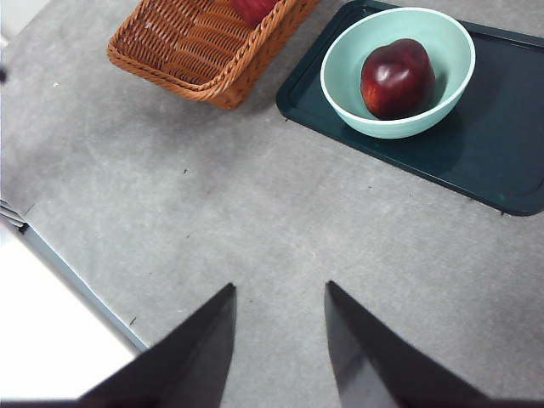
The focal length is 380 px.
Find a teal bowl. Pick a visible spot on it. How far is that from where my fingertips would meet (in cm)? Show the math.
Where the fingertips would meet: pixel (281, 294), depth ≈ 12.3 cm
Teal bowl: pixel (340, 94), depth ≈ 34.4 cm
Ahead = object depth - fingertip depth = 34.4 - 12.3 = 22.1 cm
Right of the fingertips ≈ 5.4 cm
Down from the fingertips ≈ -12.7 cm
Total distance = √(ahead² + right² + down²) = √(22.1² + 5.4² + (-12.7)²) = 26.1 cm
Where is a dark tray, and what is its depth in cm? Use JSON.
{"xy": [501, 170], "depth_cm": 30.5}
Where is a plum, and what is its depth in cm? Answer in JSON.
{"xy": [397, 76], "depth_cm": 30.9}
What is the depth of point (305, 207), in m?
0.35
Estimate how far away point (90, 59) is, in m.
0.56
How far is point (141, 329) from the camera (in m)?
0.35
